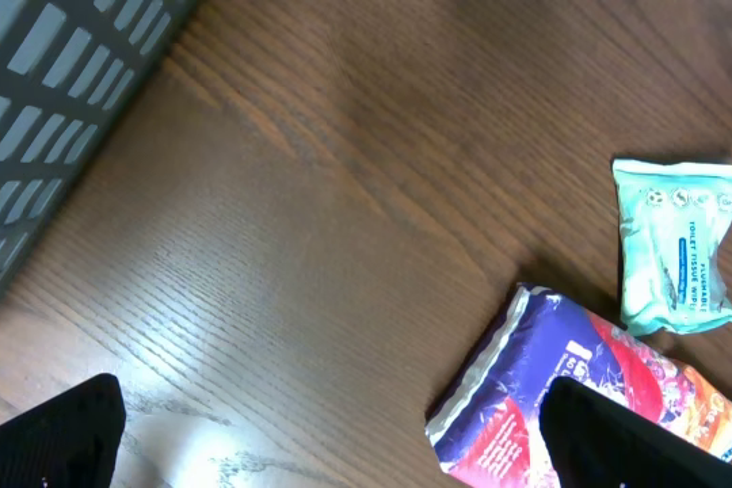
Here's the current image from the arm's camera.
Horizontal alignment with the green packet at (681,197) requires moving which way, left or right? Confirmed: right.
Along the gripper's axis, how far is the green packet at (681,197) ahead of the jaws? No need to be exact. Approx. 206 millimetres.
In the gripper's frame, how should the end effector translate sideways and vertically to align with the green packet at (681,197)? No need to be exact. Shift 235 millimetres right and 27 millimetres down.
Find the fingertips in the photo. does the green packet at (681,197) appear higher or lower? The green packet at (681,197) is higher in the photo.
